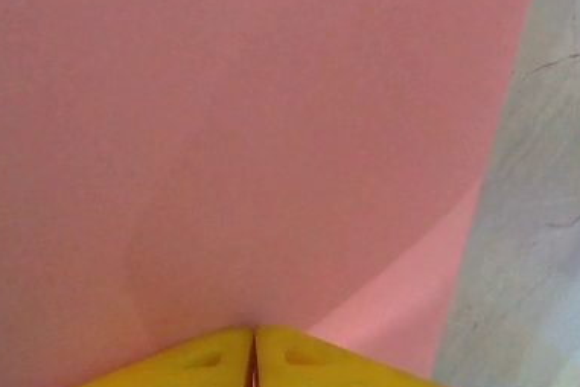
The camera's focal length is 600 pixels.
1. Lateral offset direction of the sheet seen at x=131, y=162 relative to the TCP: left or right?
left
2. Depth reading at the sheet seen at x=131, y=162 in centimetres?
6.5
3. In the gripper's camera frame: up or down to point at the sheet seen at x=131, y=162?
up
